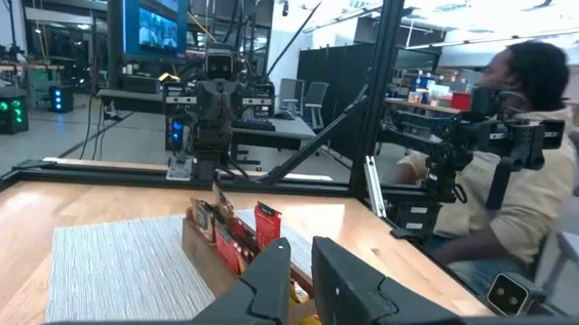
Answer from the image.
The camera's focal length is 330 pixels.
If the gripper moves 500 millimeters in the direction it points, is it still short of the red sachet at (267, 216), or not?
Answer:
Nope.
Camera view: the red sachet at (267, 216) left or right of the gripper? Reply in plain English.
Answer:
Measured against the claw, the red sachet at (267, 216) lies left.
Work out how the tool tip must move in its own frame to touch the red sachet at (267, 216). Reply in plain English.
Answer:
In the end effector's own frame, reaching the red sachet at (267, 216) takes a move of 10 millimeters left, 102 millimeters down and 242 millimeters forward.
